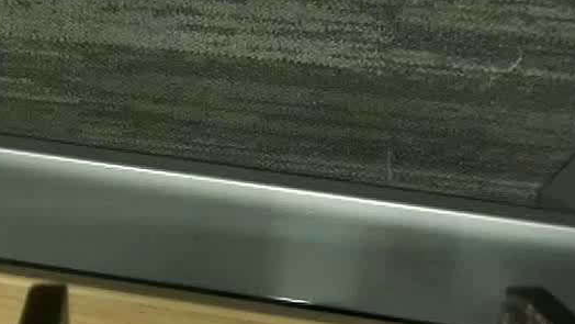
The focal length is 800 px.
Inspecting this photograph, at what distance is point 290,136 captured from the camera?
136.3cm

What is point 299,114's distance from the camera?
4.447 ft

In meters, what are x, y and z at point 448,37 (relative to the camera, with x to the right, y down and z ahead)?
(0.243, -0.192, 1.344)

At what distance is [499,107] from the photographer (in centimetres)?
137.4

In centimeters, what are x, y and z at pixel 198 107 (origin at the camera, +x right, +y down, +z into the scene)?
(-15.0, -9.1, 134.0)

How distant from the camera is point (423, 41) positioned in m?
1.342

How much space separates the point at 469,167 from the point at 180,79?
492 millimetres

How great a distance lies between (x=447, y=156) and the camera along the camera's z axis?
4.550 feet

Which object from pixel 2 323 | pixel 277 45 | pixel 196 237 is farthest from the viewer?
pixel 277 45

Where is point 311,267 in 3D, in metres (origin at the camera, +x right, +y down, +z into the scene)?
(0.030, 0.145, 1.118)

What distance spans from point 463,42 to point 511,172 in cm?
22.9

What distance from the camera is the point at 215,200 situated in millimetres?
1088

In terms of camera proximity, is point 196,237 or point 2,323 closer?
point 2,323

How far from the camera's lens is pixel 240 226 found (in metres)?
1.099

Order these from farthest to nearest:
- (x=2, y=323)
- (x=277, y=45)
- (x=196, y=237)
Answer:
(x=277, y=45)
(x=196, y=237)
(x=2, y=323)

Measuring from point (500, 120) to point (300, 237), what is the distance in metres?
0.448

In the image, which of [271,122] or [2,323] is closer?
[2,323]

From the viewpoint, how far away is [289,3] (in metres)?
1.313

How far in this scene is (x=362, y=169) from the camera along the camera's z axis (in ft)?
4.538

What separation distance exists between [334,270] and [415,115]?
0.359 m

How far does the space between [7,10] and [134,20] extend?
21.2 cm
